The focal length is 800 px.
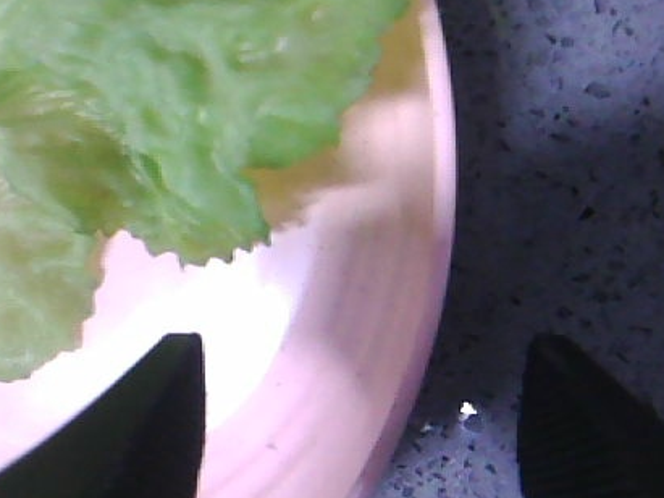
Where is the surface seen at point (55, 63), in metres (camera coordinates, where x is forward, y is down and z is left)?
(0.133, -0.031, 0.046)

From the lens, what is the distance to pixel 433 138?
12.2 centimetres

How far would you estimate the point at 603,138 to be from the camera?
0.14 metres

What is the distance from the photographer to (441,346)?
15.2 cm

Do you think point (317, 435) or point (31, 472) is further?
point (317, 435)

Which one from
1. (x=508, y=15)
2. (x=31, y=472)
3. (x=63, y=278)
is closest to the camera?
(x=31, y=472)

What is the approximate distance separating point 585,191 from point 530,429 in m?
0.05

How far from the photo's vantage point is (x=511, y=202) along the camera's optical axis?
14.5cm

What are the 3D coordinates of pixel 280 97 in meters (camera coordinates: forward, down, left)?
(0.115, -0.022, 0.008)

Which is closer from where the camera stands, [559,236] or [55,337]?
[559,236]

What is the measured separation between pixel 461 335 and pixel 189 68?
2.75 inches

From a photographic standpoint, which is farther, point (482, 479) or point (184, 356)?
point (482, 479)

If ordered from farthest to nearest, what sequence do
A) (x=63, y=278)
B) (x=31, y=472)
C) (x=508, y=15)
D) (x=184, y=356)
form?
(x=63, y=278), (x=508, y=15), (x=184, y=356), (x=31, y=472)

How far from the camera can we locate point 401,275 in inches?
5.18

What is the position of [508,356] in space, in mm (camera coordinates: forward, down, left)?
(147, 20, -32)

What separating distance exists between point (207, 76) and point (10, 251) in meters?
0.07

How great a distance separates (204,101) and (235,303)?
0.05 m

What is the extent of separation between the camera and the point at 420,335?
12.6 cm

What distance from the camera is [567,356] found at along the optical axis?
10.9 cm

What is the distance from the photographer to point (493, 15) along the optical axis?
0.14 metres

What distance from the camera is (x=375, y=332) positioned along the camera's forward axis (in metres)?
0.14

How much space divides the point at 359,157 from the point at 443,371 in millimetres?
44

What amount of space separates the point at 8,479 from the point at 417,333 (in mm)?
65
